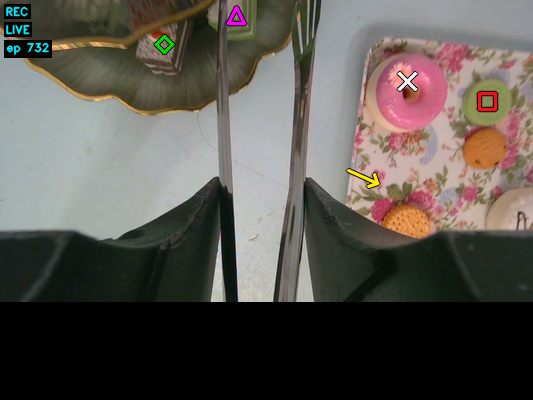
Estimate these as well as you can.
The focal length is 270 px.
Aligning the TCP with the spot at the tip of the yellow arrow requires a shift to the right.
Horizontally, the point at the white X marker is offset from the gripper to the right.
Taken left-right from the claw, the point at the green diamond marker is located 7.2 centimeters to the left.
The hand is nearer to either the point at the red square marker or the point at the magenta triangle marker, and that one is the point at the magenta triangle marker.
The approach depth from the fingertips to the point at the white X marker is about 10.6 centimeters.
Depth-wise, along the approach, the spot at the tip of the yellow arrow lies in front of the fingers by 6.6 centimeters.
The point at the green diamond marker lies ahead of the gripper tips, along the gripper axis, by 10.2 centimeters.
